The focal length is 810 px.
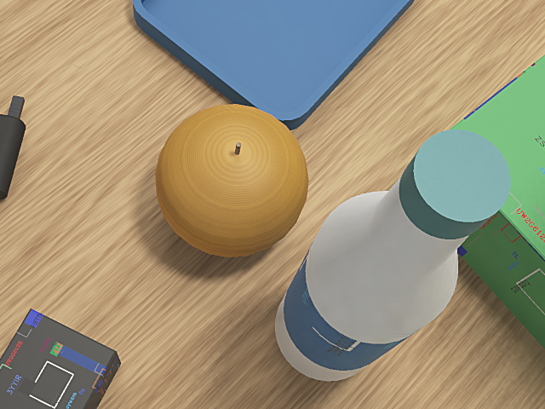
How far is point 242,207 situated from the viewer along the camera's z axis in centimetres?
40.3

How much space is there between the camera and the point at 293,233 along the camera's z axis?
1.558ft

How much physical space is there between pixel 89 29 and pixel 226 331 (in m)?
0.209

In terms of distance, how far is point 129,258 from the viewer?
458 millimetres

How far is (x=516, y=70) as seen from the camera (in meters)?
0.531

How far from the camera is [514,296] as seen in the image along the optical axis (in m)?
0.457

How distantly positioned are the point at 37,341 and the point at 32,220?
0.288ft

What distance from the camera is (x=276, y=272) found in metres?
0.465

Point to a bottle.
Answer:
[389, 258]

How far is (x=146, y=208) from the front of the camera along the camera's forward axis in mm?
470

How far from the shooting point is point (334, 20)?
0.524 meters

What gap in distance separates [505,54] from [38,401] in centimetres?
36.0

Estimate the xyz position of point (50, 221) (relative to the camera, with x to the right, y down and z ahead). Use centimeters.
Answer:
(-12.7, 1.0, 46.1)

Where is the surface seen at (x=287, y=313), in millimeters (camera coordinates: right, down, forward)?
(7, 54, 404)

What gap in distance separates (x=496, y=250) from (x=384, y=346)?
12.7cm

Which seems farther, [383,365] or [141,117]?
[141,117]
